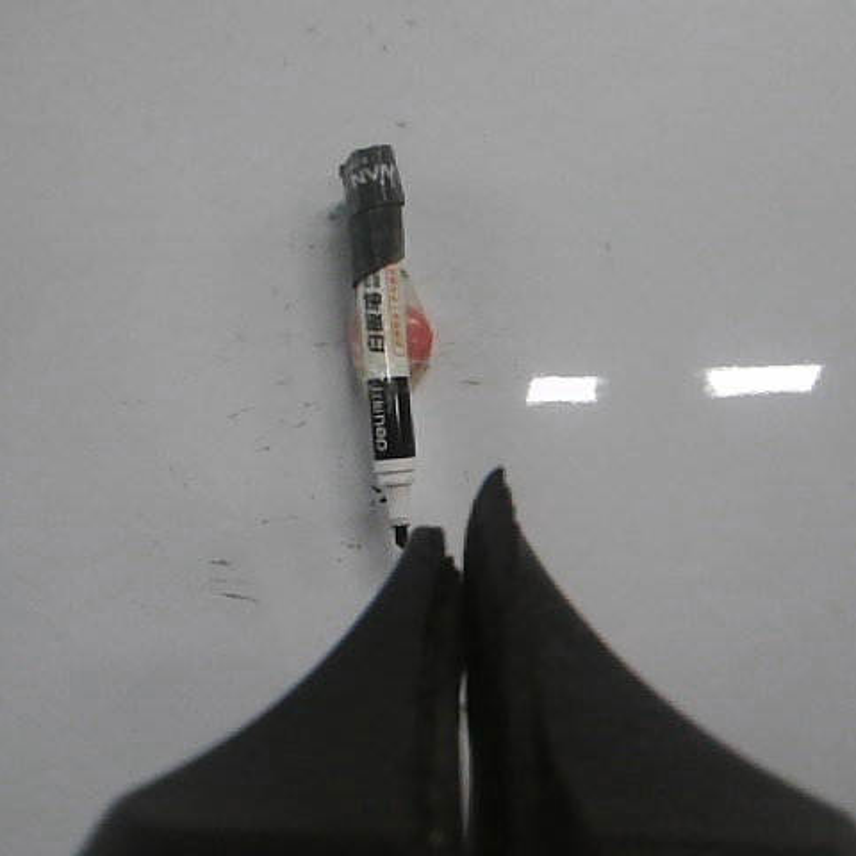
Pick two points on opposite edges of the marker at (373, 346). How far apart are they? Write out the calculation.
Real size: about 1.8 cm
Opposite edges: (356, 348), (407, 344)
Size in pixels = sqrt((407 - 356)^2 + (348 - 344)^2) = 51 px
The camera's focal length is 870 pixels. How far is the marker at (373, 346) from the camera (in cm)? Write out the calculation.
Distance = focal length * real size / size in pixels = 870 * 1.8 / 51 = 30.7 cm
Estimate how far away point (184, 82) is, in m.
0.353
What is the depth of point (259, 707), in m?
0.329
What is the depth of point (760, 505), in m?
0.327
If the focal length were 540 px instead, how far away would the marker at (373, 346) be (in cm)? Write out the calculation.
Distance = focal length * real size / size in pixels = 540 * 1.8 / 51 = 19.1 cm
